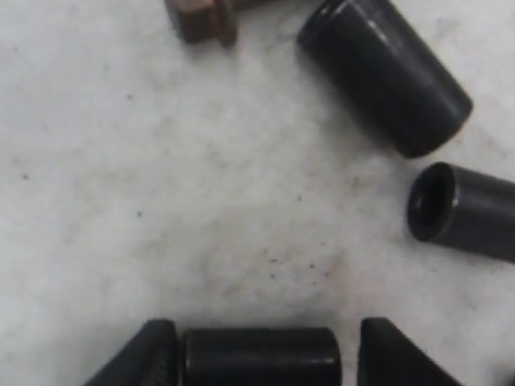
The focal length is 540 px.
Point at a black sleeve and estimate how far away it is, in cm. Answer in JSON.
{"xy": [260, 370], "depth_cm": 11.6}
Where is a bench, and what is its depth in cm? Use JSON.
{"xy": [51, 135], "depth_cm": 10.8}
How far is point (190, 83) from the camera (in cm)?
11.0
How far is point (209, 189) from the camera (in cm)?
11.7
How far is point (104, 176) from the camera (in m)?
0.112
